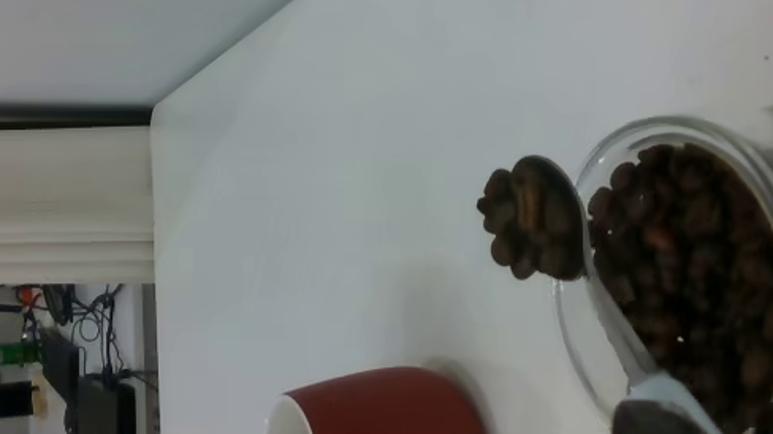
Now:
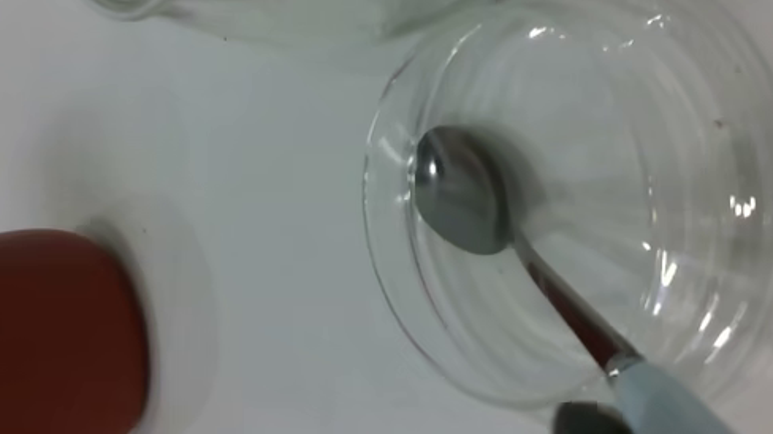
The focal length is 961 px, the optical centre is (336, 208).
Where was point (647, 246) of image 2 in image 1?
out of view
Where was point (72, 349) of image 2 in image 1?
out of view
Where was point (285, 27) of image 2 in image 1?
hidden
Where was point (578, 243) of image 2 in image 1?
out of view
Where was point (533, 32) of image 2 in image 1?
out of view
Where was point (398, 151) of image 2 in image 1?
out of view
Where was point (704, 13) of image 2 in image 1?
out of view
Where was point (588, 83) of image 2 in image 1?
out of view
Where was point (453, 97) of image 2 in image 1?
out of view
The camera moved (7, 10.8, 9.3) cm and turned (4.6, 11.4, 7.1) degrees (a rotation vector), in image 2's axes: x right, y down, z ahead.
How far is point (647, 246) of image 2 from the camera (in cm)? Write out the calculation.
In image 1: out of view, so can't triangulate
Depth: about 17.8 cm
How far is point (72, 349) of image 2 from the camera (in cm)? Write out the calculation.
In image 1: out of view, so can't triangulate
Depth: about 33.0 cm
